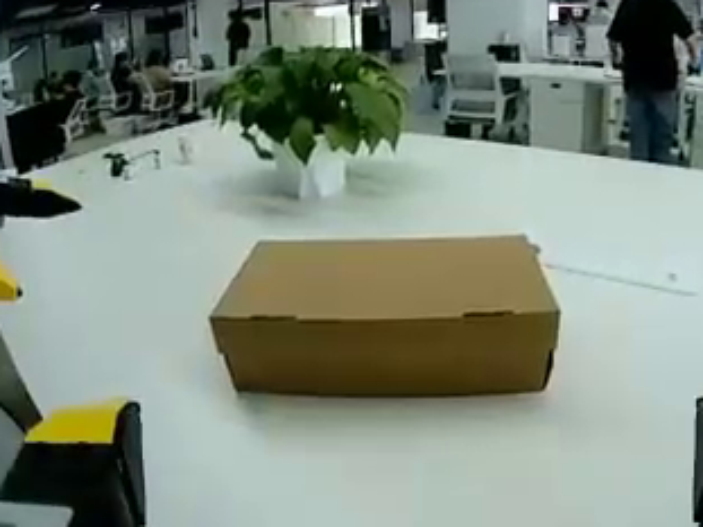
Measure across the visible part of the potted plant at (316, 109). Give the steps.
Actual span ≈ 25.3 cm
Endpoints: (265, 52), (356, 153)
Span in the image = sqrt((356 - 265)^2 + (153 - 52)^2) = 136 px
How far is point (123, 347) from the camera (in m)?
0.46
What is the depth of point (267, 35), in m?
5.60
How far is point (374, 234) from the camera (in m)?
0.75
